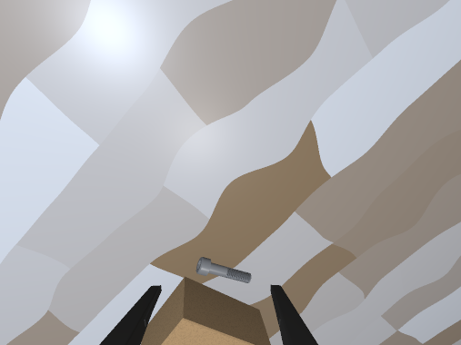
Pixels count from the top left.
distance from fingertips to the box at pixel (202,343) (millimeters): 44
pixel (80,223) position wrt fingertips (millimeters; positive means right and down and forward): (-88, -34, 18)
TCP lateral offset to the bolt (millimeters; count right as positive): 2
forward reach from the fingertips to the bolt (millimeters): 27
